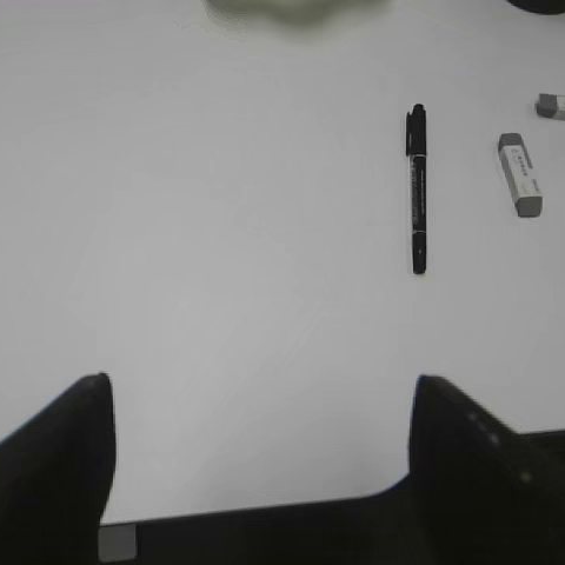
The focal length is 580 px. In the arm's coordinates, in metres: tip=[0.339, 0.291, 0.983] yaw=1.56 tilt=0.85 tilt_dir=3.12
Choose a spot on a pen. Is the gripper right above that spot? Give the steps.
Pen: at (416, 118)
Going straight down, the gripper lands at: (245, 514)
Gap right in the image ≈ 0.123 m
Gap up in the image ≈ 0.272 m
Image right, in the arm's axes = (cos(yaw), sin(yaw)) = (cos(1.56), sin(1.56)) = (0.011, 1.000)
Image up, in the arm's axes = (-sin(yaw), cos(yaw)) = (-1.000, 0.011)
Move = gap right × image right + gap up × image up = 0.123 × (0.011, 1.000) + 0.272 × (-1.000, 0.011) = (-0.271, 0.126) m
Goal = tip + move = (0.339, 0.291) + (-0.271, 0.126) = (0.068, 0.417) m
Distance to move = √((-0.271)² + 0.126²) = 0.299 m
Lined up (within 0.02 m)? 0.299 ≥ 0.02, so no
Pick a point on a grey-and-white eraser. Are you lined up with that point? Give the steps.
Grey-and-white eraser: at (512, 152)
Going straight down, the gripper lands at: (245, 514)
Gap right in the image ≈ 0.187 m
Gap up in the image ≈ 0.240 m
Image right, in the arm's axes = (cos(yaw), sin(yaw)) = (cos(1.56), sin(1.56)) = (0.011, 1.000)
Image up, in the arm's axes = (-sin(yaw), cos(yaw)) = (-1.000, 0.011)
Move = gap right × image right + gap up × image up = 0.187 × (0.011, 1.000) + 0.240 × (-1.000, 0.011) = (-0.238, 0.190) m
Goal = tip + move = (0.339, 0.291) + (-0.238, 0.190) = (0.101, 0.481) m
Distance to move = √((-0.238)² + 0.190²) = 0.305 m
Lined up (within 0.02 m)? 0.305 ≥ 0.02, so no
